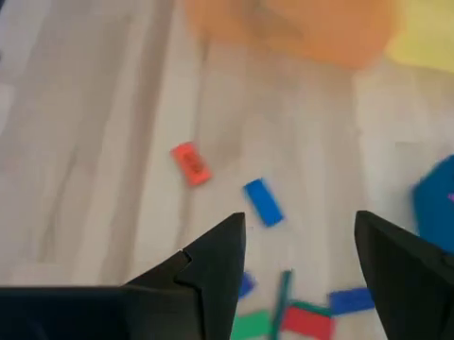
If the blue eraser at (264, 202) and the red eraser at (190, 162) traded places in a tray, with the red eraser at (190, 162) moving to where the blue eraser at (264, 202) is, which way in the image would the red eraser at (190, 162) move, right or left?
right
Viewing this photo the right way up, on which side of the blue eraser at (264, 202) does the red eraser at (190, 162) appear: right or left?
left
